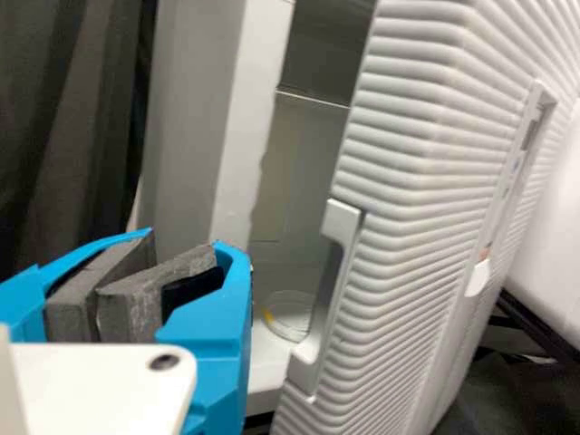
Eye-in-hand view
Q1. Can you tell if point (x=545, y=359) is closer to the camera than point (x=494, y=66)?
A1. no

Q2. What distance is point (x=68, y=150) from the camera at, in centimeters? Digits only.
A2. 56.2

Q3. Determine the distance from the door at (x=408, y=200) to point (x=490, y=400). Give it in centimeters. Digits only.
A3. 48.9

